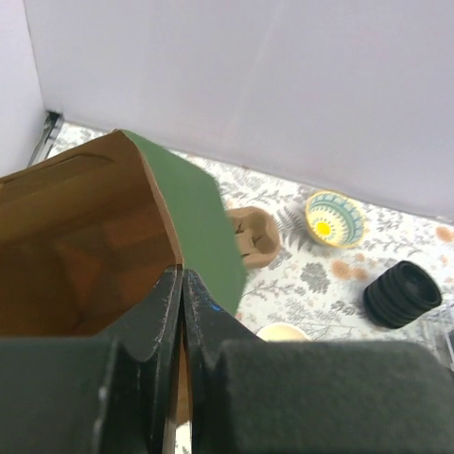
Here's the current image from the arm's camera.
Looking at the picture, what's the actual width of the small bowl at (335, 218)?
Roughly 11.5 cm.
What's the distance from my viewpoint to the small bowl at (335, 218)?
The small bowl at (335, 218) sits about 74.7 cm away.
